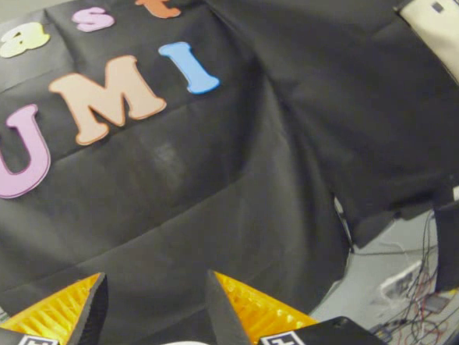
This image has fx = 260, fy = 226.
Depth of the spot at (346, 201) from the viewer?
The camera is 107.1 cm from the spot at (346, 201).
Depth of the spot at (198, 157) from the viewer?
The camera is 83.7 cm from the spot at (198, 157).
Depth of the spot at (97, 83) from the viewer?
The camera is 73.4 cm from the spot at (97, 83).
Depth of the spot at (248, 199) from the viewer?
The camera is 88.0 cm from the spot at (248, 199).
Depth of the spot at (295, 71) from the viewer?
The camera is 102.3 cm from the spot at (295, 71).
Depth of the spot at (42, 85) from the viewer?
The camera is 65.1 cm from the spot at (42, 85).
how far away is the spot at (22, 276) from the camera in this shot
Its depth is about 49.6 cm.
